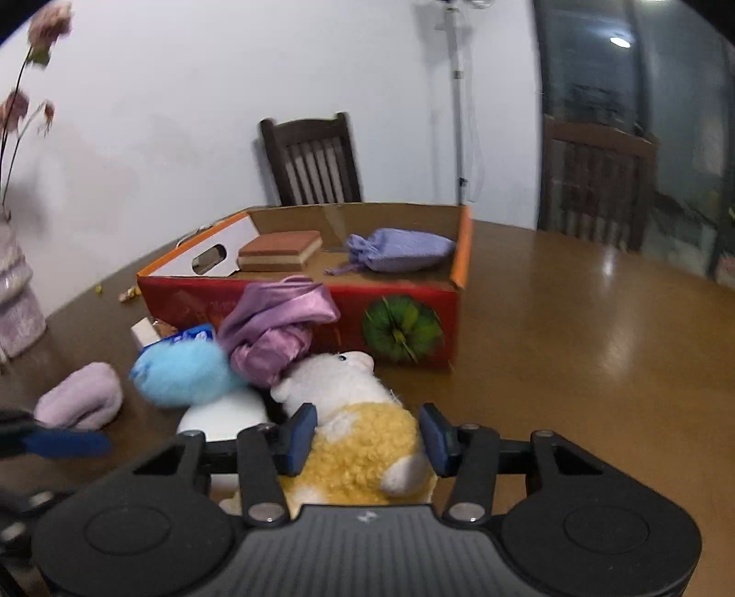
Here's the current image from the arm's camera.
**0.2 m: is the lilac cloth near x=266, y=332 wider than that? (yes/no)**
no

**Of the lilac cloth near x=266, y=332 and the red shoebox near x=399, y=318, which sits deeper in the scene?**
Farther: the red shoebox

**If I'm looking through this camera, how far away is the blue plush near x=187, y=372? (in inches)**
The depth is 7.1 in.

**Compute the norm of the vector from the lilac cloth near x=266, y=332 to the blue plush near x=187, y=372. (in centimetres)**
roughly 5.6 cm

